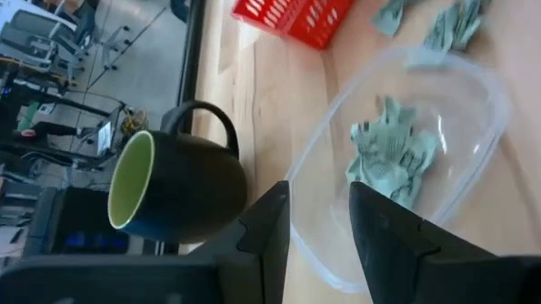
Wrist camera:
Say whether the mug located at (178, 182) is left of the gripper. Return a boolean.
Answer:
true
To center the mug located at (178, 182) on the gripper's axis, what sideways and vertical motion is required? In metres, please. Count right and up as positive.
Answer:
(-0.103, -0.055)
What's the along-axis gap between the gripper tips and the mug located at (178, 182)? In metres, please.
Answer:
0.114
